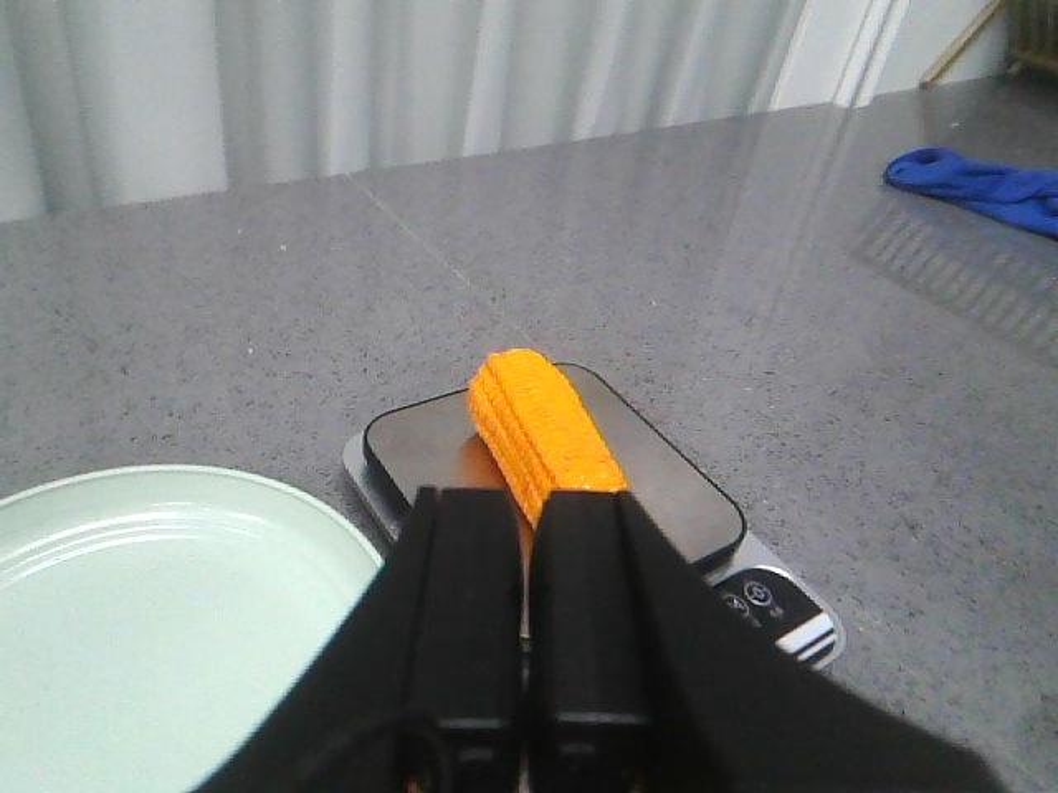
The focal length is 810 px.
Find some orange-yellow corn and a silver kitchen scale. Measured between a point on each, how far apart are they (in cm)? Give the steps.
Orange-yellow corn: at (541, 436), depth ≈ 33.4 cm
Silver kitchen scale: at (420, 445), depth ≈ 37.6 cm
Difference in the image plane ≈ 5.6 cm
Depth difference = 37.6 − 33.4 = 4.2 cm
Total distance = √(difference in the image plane² + depth difference²) = √(5.6² + 4.2²) = 7.0 cm
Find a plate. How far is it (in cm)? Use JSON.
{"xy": [171, 593], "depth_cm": 32.5}
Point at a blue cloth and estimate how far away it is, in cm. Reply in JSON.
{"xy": [1015, 197], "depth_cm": 84.6}
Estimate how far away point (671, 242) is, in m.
0.660
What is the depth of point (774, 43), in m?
0.945
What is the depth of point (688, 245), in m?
0.661
